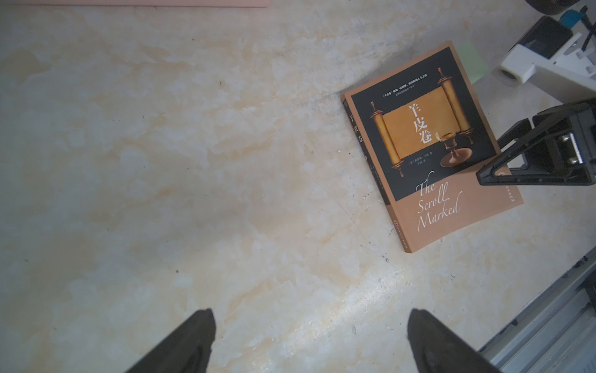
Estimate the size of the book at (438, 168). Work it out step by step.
Physical span ≈ 20.4 cm
Opposite edges: (394, 70), (464, 226)
Span in pixels = √((464 - 394)² + (226 - 70)²) = 171 px
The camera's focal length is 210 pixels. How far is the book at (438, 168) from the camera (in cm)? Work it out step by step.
Distance = focal length × physical span / span in pixels = 210 × 20.4 / 171 = 25.1 cm
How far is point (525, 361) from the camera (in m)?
0.277
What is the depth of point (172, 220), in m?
0.203
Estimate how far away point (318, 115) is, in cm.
25.9
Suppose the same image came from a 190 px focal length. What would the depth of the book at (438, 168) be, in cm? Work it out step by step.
Distance = focal length × physical span / span in pixels = 190 × 20.4 / 171 = 22.7 cm
